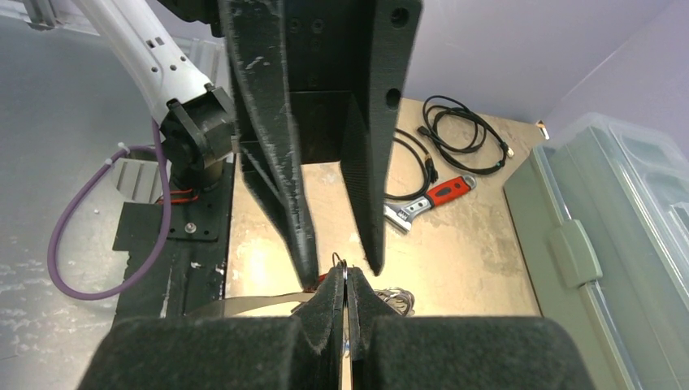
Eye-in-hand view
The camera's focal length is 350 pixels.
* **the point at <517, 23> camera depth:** 66.6 centimetres
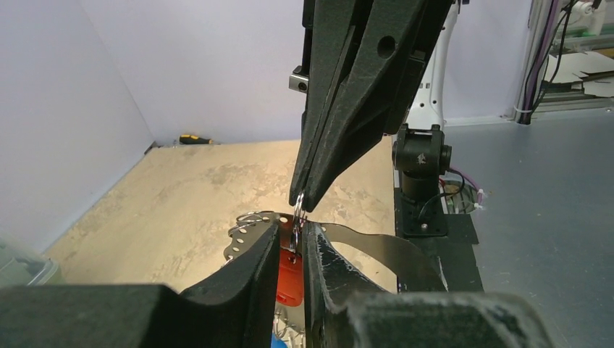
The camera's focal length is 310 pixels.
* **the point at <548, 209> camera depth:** 51.1 centimetres
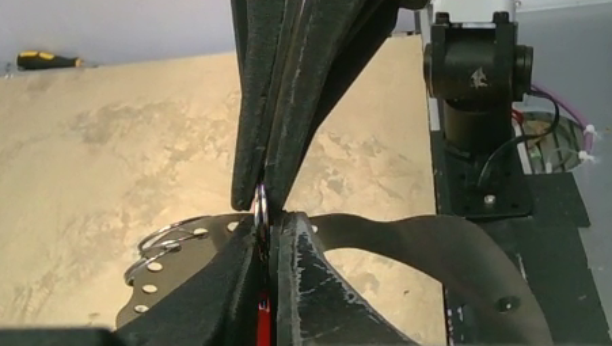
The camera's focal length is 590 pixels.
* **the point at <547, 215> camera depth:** 50.8 centimetres
